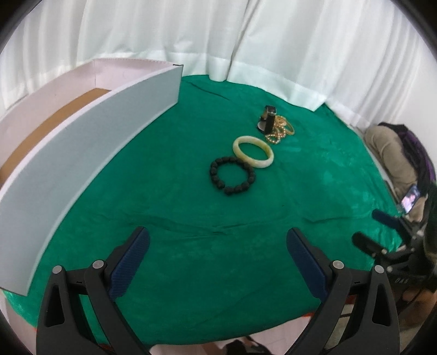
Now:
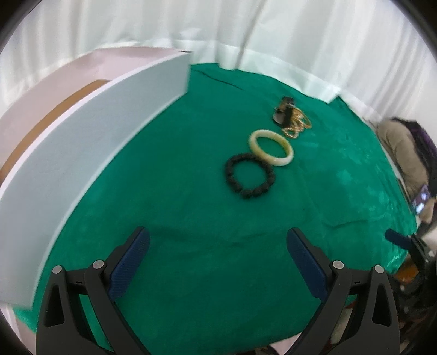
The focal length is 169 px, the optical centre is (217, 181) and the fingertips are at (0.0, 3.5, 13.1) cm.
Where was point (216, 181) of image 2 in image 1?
[201, 180]
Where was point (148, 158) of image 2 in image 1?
[142, 161]
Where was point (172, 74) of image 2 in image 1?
[164, 86]
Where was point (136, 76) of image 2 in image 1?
[134, 88]
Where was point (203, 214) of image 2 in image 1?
[189, 207]
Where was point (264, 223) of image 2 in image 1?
[244, 216]
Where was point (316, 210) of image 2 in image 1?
[296, 207]
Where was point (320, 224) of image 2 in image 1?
[300, 219]
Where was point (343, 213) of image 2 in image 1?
[324, 210]
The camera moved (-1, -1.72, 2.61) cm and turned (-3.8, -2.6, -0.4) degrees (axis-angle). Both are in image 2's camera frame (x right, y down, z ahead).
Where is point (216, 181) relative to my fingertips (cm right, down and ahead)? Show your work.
Same point in image 1: (201, 180)
Lens distortion: small
Corrected for the turn = (201, 180) rotated by (3.8, 2.6, 0.4) degrees = (209, 169)
Parallax in y = 169 - 181 = -12 px
Pixels from centre = 169 - 181 = -12 px
Depth = (focal length * move down - pixels from centre * move ahead) / parallax = (169 * (-1.72) - (-12) * 2.61) / (-12) = (-290.68 - (-31.32)) / (-12) = -259.36 / (-12) = 21.6 cm
Right of the camera = (x - centre x) * depth / focal length = (216 - 217) * 21.6 / 169 = -0.1 cm
Down from the camera = (y - centre y) * depth / focal length = (181 - 181) * 21.6 / 169 = 0.0 cm
From the fingertips = (right, down, depth) - fingertips = (-0.1, 0.0, 21.6) - (0.0, 3.5, 13.1) = (-0.1, -3.5, 8.5) cm
Would the fingertips close on that exact spot? no
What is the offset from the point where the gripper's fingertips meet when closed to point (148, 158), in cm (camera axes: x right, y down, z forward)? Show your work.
Same point in image 1: (142, 161)
Lens distortion: small
Corrected for the turn = (142, 161) rotated by (3.8, 2.6, 0.4) degrees = (150, 150)
Parallax in y = 150 - 158 = -8 px, too small to triangulate
Estimated depth ~ 21.1 cm
Right of the camera ~ -9.1 cm
Down from the camera ~ -3.0 cm
From the fingertips = (right, down, depth) - fingertips = (-9.1, -3.0, 21.1) - (0.0, 3.5, 13.1) = (-9.1, -6.5, 8.0) cm
Would the fingertips close on that exact spot? no
